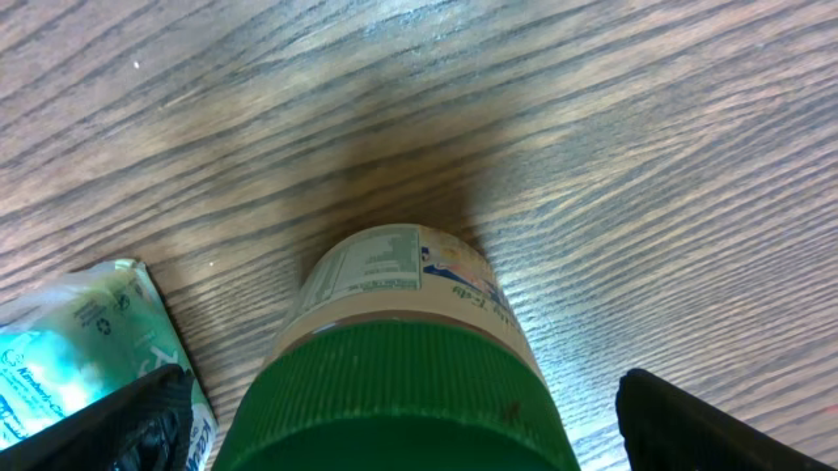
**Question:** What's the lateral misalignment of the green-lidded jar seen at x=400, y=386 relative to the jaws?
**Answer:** left by 0.002 m

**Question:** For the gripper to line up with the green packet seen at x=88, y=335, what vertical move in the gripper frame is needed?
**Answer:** up by 0.007 m

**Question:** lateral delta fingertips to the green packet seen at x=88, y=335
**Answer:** left by 0.079 m

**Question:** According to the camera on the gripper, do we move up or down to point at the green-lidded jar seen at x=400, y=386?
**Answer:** up

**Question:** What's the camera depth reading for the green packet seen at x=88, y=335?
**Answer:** 0.101 m

